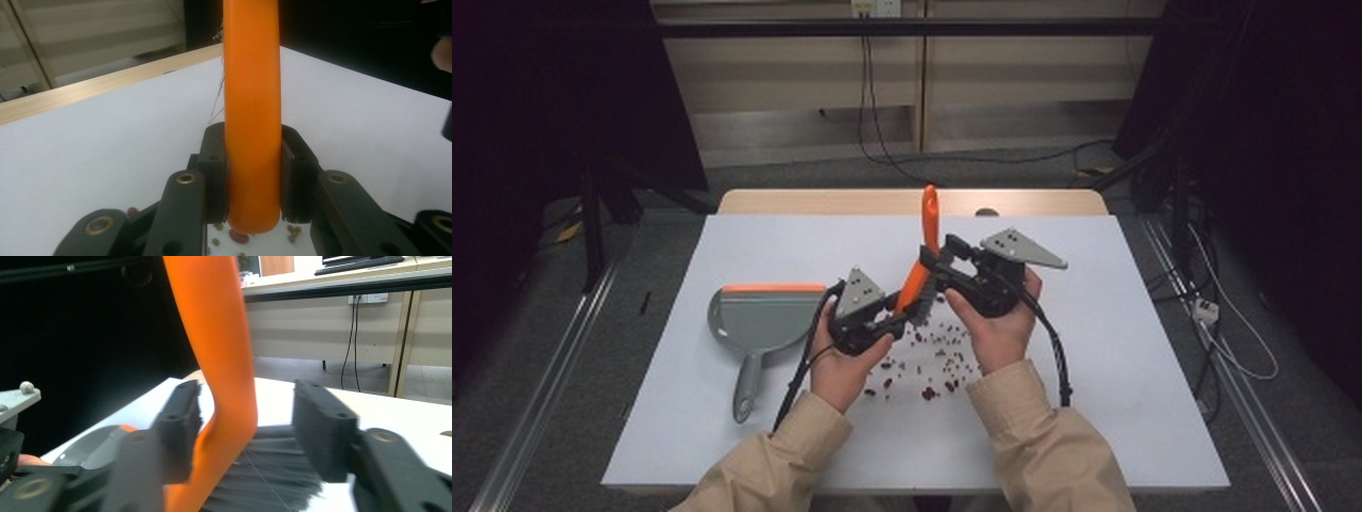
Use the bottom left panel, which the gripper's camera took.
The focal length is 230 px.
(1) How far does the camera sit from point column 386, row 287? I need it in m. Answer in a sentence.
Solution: The range from the camera to point column 386, row 287 is 0.785 m.
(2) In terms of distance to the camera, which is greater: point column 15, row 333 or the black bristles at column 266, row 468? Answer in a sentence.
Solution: Checking point column 15, row 333 against the black bristles at column 266, row 468, the farther from the camera turns out to be point column 15, row 333.
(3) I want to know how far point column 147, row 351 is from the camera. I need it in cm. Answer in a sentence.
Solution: Point column 147, row 351 appears at a camera distance of 137.6 cm.
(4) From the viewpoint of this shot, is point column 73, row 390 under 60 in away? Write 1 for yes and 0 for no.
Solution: 1
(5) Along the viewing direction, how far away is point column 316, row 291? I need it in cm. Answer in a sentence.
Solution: Relative to the camera, point column 316, row 291 sits at a depth of 89.6 cm.
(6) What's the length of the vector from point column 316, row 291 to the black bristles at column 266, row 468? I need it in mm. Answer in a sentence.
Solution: The distance separating point column 316, row 291 and the black bristles at column 266, row 468 is roughly 825 mm.
